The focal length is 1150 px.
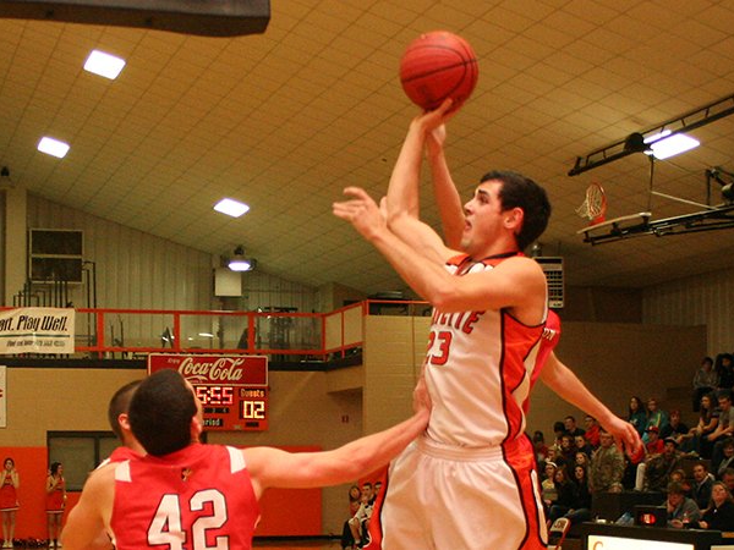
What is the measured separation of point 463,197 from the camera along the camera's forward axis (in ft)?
58.8

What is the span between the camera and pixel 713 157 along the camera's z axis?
14.6m

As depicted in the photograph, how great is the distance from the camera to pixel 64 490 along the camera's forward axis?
1927 cm

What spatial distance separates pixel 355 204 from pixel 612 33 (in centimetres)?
935

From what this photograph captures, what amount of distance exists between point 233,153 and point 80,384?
4.78 meters

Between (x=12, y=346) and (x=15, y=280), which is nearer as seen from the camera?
(x=12, y=346)

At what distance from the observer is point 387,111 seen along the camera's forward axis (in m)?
15.9

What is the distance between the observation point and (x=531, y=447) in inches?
149

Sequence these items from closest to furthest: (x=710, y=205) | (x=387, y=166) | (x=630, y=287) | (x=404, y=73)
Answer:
(x=404, y=73), (x=710, y=205), (x=387, y=166), (x=630, y=287)

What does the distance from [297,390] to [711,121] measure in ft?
33.7

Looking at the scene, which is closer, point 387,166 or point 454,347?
point 454,347

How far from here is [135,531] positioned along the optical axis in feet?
10.1

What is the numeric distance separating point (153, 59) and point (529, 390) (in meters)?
13.8

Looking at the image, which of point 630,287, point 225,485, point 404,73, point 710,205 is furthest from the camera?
point 630,287

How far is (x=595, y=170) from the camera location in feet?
51.7

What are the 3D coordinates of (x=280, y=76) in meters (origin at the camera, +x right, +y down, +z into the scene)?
(-1.19, -2.73, 15.80)

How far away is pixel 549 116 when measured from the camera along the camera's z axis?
14.6 m

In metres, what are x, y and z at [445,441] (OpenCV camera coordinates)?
(0.25, 0.53, 3.63)

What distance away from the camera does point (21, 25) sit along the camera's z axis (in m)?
16.8

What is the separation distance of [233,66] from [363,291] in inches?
427

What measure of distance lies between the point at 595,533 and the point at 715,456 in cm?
907

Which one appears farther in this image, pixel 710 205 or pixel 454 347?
pixel 710 205

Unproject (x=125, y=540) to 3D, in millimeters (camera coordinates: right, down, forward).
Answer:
(-650, 716, 3091)
